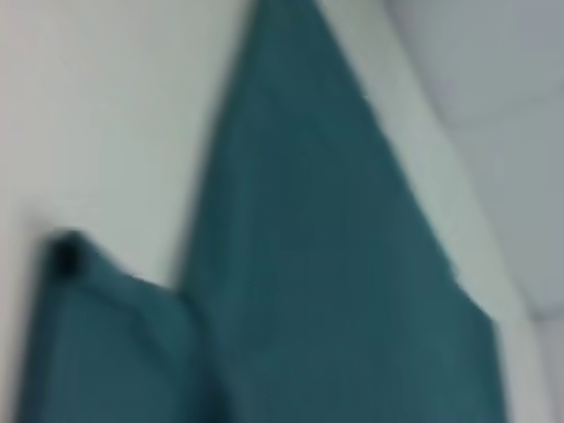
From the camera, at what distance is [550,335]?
124.2cm

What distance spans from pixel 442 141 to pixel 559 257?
265 millimetres

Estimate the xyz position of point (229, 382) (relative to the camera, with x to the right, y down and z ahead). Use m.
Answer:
(-0.022, 0.073, 0.362)

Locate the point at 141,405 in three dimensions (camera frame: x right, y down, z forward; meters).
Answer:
(-0.050, 0.069, 0.303)

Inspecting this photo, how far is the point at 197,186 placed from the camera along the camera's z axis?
408 mm

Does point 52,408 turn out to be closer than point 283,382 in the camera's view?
Yes

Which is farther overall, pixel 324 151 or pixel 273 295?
pixel 324 151

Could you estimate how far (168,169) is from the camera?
15.24 inches

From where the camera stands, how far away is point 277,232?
0.475 metres

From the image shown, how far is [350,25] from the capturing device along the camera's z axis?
0.827 m

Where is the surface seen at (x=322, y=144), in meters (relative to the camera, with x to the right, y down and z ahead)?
(0.029, -0.048, 0.608)

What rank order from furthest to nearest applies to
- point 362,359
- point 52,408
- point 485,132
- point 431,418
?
1. point 485,132
2. point 431,418
3. point 362,359
4. point 52,408

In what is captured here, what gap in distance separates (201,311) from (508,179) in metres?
0.853

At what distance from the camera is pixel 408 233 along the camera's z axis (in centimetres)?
76.4

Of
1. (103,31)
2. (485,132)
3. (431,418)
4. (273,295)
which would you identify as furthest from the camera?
(485,132)

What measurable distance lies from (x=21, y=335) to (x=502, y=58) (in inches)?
34.13

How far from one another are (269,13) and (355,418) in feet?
0.907

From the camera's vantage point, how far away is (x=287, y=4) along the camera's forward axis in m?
0.633

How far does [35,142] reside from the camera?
29.9cm

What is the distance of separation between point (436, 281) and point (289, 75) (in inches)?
12.20

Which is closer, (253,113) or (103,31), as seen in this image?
(103,31)

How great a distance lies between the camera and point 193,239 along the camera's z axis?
380 mm

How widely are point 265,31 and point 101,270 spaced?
300 mm
